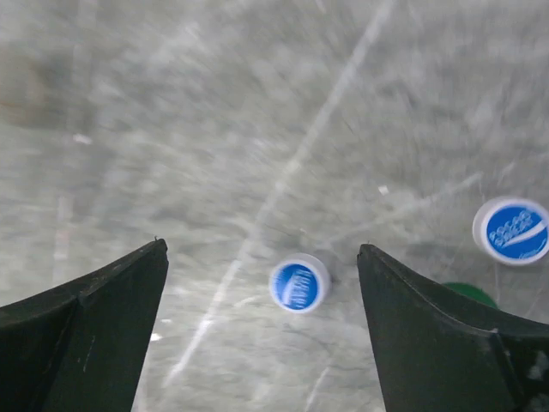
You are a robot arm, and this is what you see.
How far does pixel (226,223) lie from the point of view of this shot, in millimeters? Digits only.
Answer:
224
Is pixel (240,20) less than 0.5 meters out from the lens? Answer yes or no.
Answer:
Yes.
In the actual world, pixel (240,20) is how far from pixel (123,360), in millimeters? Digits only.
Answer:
190
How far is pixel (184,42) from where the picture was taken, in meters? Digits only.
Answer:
0.228
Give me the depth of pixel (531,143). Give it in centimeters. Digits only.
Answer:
17.3
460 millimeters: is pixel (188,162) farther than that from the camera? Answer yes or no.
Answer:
No.
